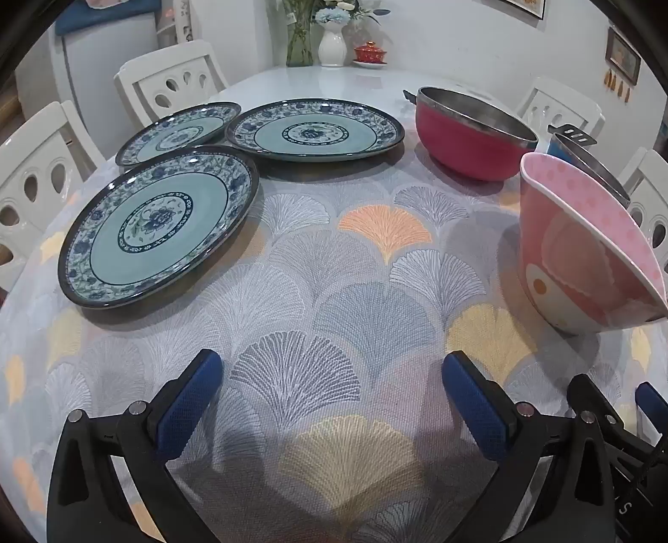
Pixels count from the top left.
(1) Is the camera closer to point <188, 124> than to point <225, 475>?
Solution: no
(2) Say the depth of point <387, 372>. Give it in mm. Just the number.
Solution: 103
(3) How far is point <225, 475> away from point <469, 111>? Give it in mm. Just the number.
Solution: 334
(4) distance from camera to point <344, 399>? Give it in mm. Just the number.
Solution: 96
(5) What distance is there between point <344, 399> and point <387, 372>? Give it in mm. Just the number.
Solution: 22
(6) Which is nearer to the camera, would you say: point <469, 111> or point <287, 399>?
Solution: point <287, 399>
